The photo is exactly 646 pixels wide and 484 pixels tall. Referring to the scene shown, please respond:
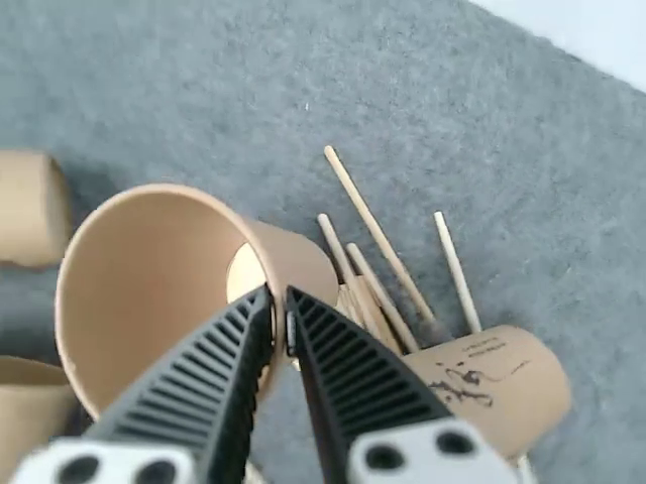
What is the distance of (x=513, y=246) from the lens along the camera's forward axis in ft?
0.935

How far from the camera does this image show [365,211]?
0.903ft

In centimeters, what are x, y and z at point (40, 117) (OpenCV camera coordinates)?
(-16.0, -7.1, 27.1)

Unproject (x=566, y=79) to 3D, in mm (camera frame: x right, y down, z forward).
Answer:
(179, -112, 327)

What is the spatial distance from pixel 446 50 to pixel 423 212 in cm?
12.2

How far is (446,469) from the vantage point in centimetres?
7.1

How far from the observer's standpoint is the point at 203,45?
0.295 m

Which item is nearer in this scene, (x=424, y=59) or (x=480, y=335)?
(x=480, y=335)

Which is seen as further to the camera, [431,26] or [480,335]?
[431,26]

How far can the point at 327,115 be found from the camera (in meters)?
0.295

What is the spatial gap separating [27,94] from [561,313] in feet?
1.129

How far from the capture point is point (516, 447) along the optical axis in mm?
183

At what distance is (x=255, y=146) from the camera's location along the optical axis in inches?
11.12

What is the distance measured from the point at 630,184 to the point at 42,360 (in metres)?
0.364

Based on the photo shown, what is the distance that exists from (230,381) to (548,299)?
0.242 metres

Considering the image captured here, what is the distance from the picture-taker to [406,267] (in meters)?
0.273
